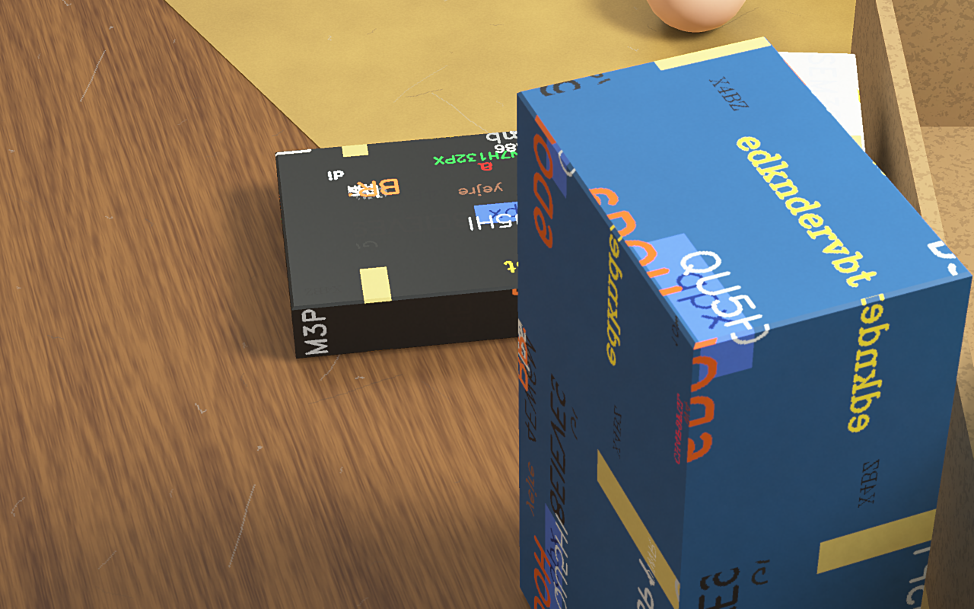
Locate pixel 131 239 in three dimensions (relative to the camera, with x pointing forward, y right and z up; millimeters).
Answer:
(756, -118, 22)

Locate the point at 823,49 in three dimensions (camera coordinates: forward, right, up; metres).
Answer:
(0.836, 0.123, 0.093)

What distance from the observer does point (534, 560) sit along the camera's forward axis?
60.8 cm

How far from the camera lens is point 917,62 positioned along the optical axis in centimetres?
77.5

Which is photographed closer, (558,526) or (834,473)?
(834,473)

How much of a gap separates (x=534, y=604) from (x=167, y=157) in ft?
0.819

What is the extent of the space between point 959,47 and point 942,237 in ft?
0.534

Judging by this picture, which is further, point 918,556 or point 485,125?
point 485,125

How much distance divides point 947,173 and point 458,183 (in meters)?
0.168

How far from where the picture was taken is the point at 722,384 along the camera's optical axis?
46.4 cm

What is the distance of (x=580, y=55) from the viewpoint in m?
0.835

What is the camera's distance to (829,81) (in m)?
0.691

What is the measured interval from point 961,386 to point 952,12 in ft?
0.723

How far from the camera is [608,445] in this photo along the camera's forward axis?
52.3 centimetres

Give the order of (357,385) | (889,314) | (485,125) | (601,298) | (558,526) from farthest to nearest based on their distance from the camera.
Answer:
(485,125)
(357,385)
(558,526)
(601,298)
(889,314)

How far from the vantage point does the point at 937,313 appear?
0.475 meters

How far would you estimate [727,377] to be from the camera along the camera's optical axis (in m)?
0.463
